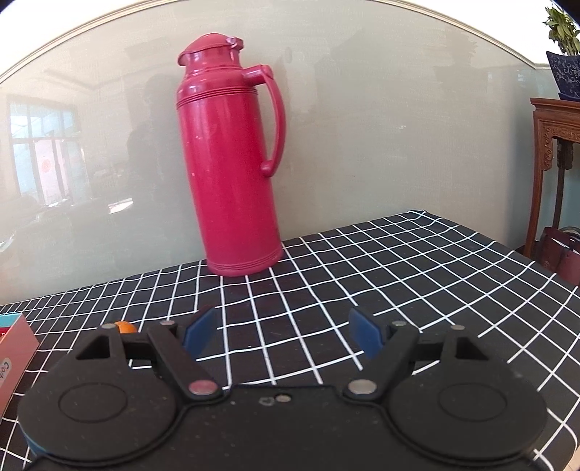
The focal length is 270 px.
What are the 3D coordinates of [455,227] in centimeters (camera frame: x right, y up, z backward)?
(32.8, 3.6, -44.1)

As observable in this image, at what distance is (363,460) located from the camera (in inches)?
1.38

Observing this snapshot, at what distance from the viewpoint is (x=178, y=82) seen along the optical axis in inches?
15.39

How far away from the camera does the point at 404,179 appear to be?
0.554 meters

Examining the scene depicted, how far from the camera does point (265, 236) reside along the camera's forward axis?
0.407 m

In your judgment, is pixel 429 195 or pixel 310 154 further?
pixel 429 195

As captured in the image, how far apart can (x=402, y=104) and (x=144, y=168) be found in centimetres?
54.8

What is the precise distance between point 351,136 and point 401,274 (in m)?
0.302

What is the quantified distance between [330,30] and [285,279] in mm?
490

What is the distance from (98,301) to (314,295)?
35.6 cm

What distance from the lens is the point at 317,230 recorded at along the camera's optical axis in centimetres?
54.4

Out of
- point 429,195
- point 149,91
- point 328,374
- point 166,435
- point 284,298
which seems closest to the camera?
point 166,435

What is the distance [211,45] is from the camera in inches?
11.69

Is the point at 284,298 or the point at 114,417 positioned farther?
the point at 284,298

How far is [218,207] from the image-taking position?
1.243ft

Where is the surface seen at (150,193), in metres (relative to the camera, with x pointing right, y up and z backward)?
(-0.244, 0.097, -0.446)

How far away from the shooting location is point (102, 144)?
1.280 feet

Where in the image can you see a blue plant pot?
(566, 73)
